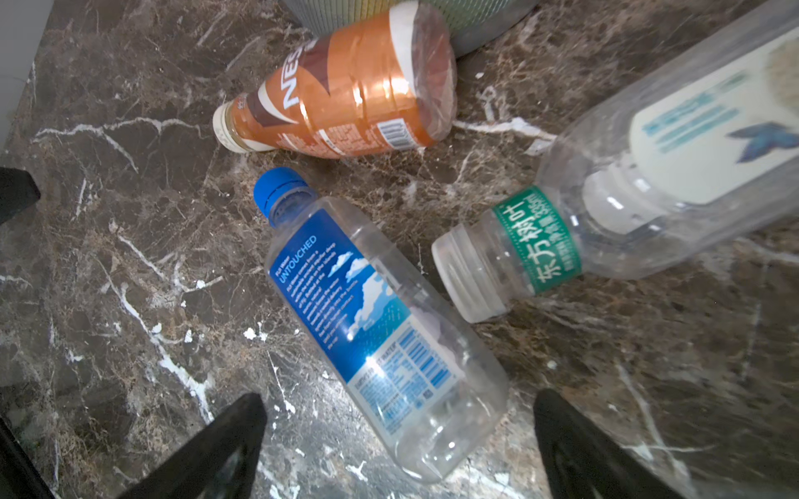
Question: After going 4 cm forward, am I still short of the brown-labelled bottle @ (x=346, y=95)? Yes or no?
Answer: yes

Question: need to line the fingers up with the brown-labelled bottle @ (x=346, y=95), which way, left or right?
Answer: left

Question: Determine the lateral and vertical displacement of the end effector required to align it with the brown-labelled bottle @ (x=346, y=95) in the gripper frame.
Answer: 2.2 cm left / 8.8 cm up

